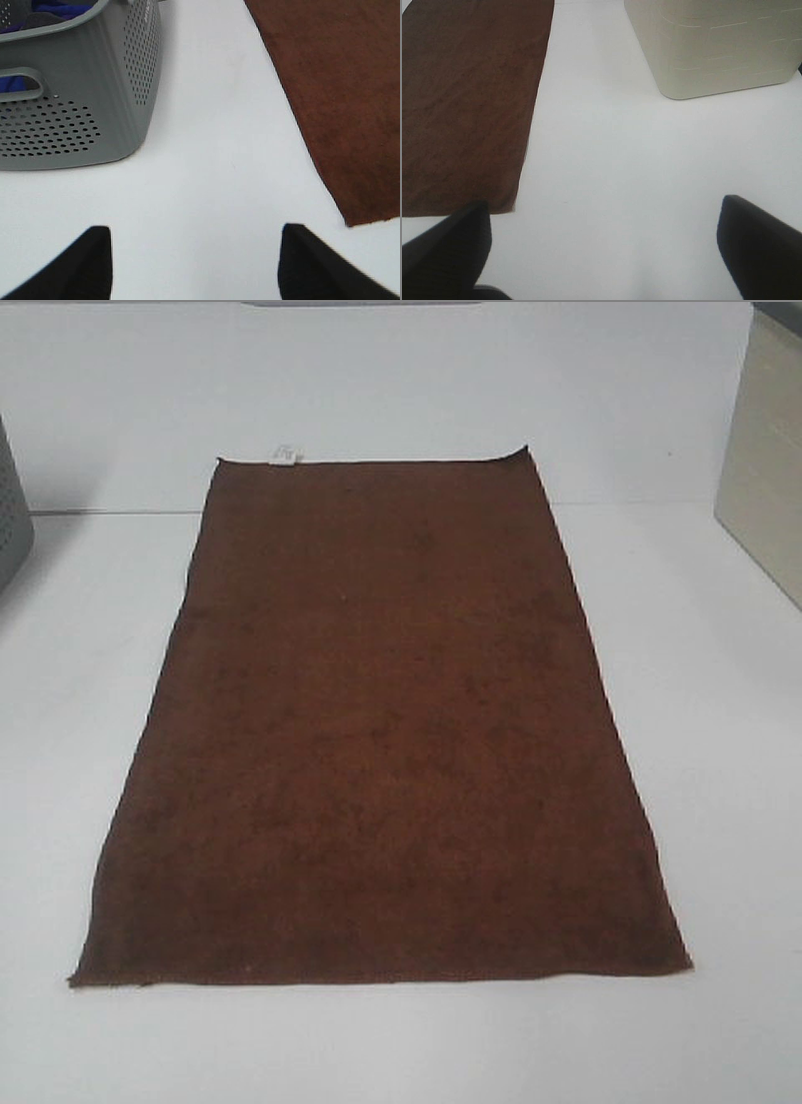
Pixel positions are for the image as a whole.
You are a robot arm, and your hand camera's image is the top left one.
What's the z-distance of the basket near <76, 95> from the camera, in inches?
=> 15.0 in
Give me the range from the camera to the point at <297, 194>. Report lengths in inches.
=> 16.4 in
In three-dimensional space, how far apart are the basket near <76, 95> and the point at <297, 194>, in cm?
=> 24.7 cm
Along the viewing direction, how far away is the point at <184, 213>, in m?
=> 0.417 m
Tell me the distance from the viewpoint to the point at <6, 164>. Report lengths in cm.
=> 46.7 cm
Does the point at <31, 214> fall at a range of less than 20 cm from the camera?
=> no
